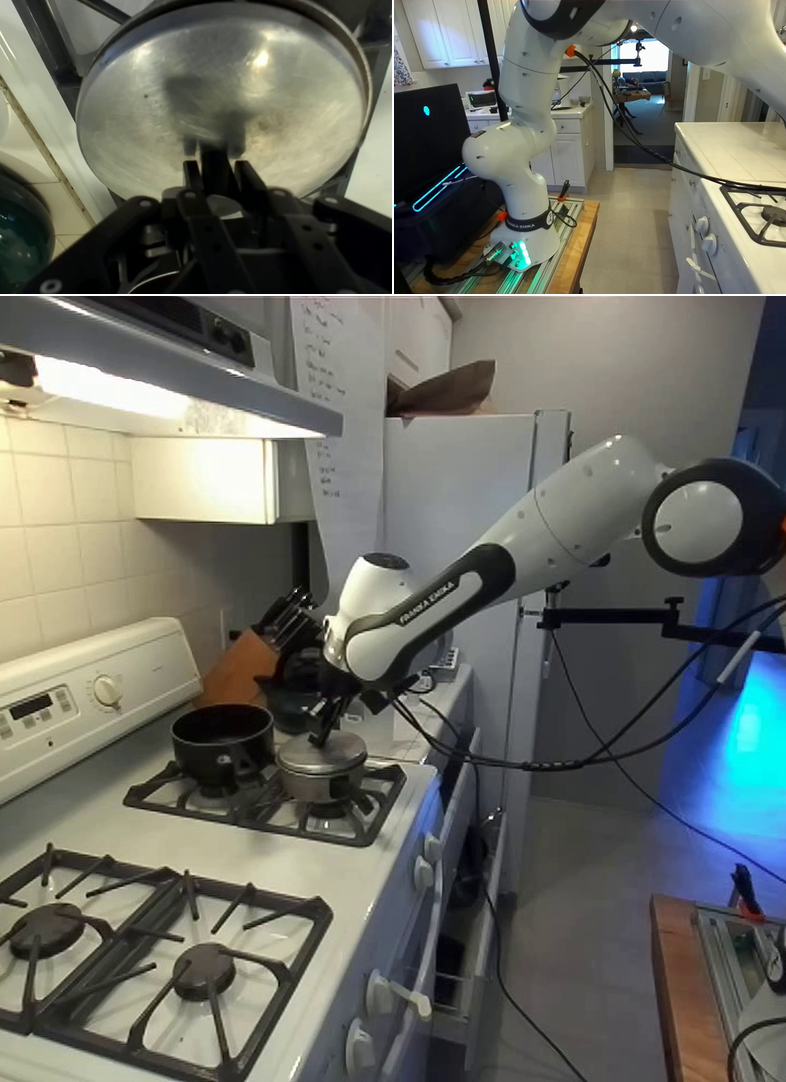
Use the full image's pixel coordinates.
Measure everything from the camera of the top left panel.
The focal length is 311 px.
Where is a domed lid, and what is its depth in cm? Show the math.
Location: (151, 129)
Edges: (79, 94), (372, 91)
Span in pixels = sqrt((372 - 79)**2 + (94 - 91)**2) = 293 px
Real span ~ 13.8 cm
Depth = focal length * real span / span in pixels = 311 * 13.8 / 293 = 14.6 cm
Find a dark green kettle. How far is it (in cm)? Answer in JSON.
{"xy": [2, 230], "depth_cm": 31.7}
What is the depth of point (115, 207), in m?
0.404
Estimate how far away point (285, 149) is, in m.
0.163
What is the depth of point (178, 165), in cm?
17.4
